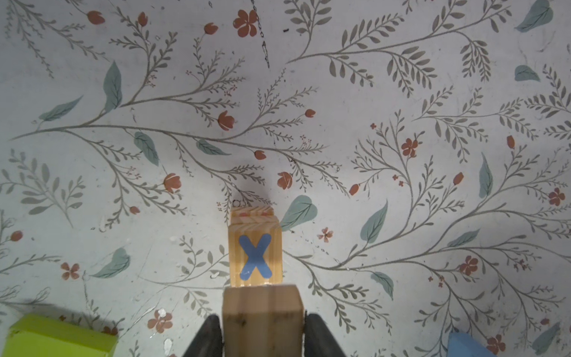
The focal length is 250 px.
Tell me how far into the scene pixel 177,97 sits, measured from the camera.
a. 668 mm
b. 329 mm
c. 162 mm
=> c. 162 mm
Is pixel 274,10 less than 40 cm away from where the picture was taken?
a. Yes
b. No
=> a. Yes
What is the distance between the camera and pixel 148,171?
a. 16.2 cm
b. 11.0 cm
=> a. 16.2 cm
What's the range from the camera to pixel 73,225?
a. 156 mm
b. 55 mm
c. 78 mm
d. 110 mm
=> a. 156 mm
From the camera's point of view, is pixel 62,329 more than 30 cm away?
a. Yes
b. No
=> b. No
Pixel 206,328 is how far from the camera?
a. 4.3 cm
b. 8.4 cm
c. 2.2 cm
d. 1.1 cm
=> b. 8.4 cm
